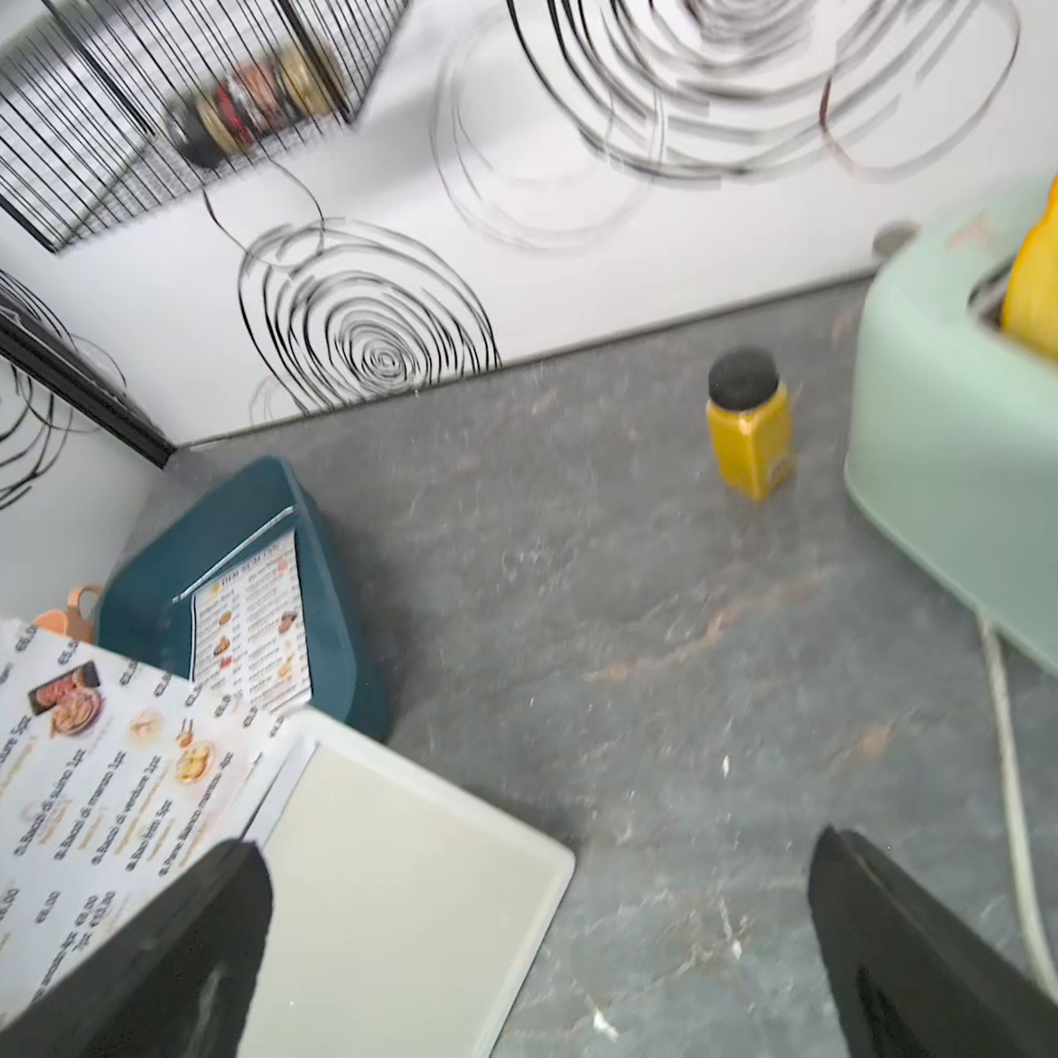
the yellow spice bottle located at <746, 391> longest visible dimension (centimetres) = 10.8
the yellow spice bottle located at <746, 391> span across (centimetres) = 5.3
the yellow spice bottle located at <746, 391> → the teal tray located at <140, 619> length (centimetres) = 64.4
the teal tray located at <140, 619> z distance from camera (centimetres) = 63.9
